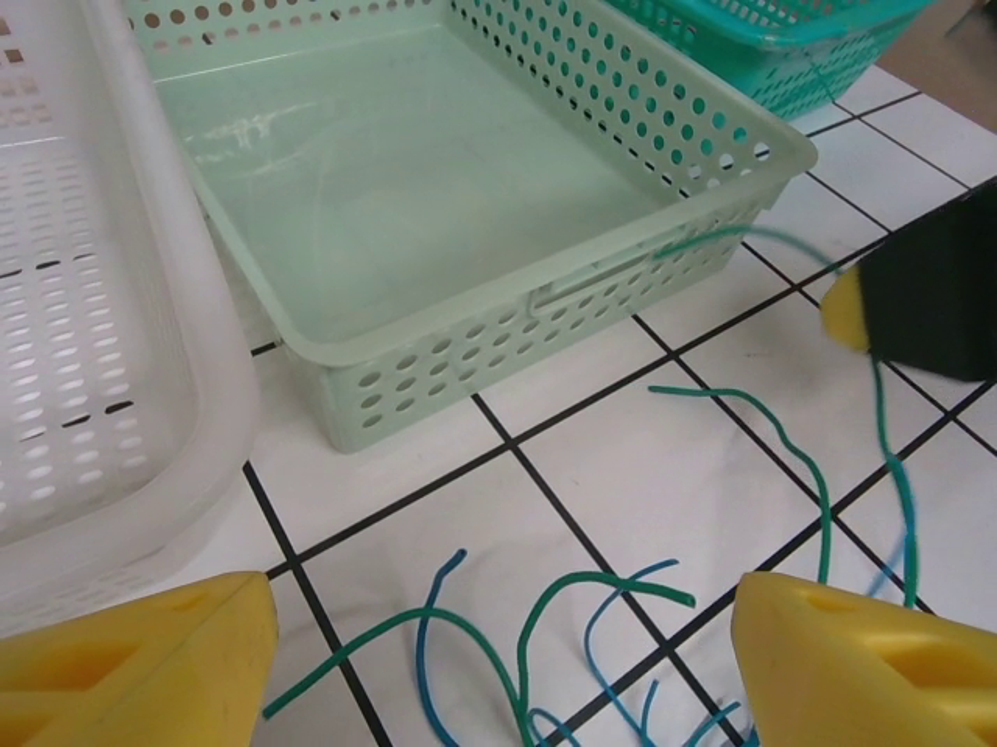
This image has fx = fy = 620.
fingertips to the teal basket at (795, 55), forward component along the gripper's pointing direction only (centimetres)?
30 centimetres.
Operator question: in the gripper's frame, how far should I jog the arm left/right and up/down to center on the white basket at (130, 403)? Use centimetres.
Left by 16 centimetres, then down by 5 centimetres.
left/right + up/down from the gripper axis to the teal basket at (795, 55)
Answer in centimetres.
Right by 16 centimetres, then up by 8 centimetres.
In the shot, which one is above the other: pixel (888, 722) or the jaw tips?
The jaw tips.
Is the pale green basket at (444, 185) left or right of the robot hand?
Left.
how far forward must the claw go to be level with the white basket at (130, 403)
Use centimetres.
15 centimetres.
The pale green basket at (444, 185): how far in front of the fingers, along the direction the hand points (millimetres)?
308 millimetres.
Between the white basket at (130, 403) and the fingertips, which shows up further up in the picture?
The white basket at (130, 403).
